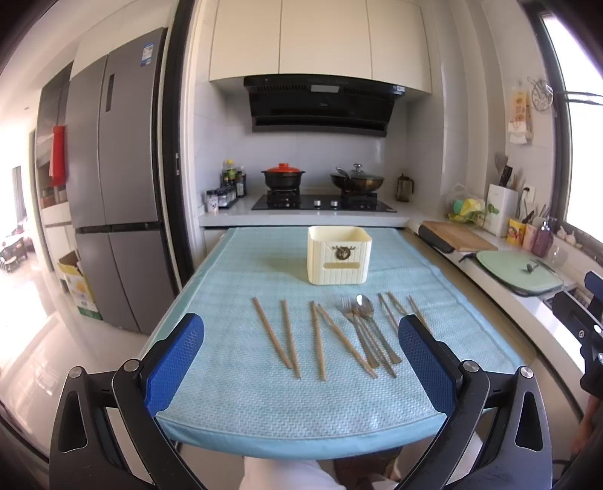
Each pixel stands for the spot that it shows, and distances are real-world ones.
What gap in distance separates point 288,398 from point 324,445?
9.6cm

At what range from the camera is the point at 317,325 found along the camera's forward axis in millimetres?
467

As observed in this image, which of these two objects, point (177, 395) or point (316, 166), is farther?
point (316, 166)

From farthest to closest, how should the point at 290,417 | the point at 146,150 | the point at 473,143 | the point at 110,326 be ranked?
the point at 110,326, the point at 473,143, the point at 146,150, the point at 290,417

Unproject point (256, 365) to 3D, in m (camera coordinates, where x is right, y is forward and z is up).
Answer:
(-0.076, 0.367, -0.201)

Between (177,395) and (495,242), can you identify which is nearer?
(177,395)

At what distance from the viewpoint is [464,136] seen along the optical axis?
0.96m

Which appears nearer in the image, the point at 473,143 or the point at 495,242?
the point at 495,242

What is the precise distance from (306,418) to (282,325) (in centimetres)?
22.0

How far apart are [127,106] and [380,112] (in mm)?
1443

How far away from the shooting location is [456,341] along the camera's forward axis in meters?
0.39

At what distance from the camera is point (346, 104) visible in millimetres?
1194

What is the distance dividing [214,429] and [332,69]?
56.02 inches

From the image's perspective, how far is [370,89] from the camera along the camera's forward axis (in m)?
1.00

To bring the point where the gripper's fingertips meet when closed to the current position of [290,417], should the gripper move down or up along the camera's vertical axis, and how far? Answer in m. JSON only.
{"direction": "down", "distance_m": 0.207}

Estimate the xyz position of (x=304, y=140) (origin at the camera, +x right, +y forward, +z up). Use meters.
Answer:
(0.034, 1.443, 0.735)

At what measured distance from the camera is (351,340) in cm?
42.4

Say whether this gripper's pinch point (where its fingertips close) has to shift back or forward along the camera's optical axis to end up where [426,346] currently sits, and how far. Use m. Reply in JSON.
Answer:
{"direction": "back", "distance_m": 0.050}

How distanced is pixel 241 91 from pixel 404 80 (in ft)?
3.32

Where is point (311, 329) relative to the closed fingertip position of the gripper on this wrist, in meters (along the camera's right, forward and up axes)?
(0.025, 0.329, -0.129)

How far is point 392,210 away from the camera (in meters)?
1.18

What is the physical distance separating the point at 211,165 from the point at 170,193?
1.160 ft

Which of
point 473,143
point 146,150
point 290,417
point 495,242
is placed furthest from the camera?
point 473,143

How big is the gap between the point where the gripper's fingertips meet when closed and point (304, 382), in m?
0.27

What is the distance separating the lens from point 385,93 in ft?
3.44

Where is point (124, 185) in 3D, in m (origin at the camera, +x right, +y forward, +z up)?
(-0.885, 0.904, 0.324)

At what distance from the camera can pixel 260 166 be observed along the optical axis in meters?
1.50
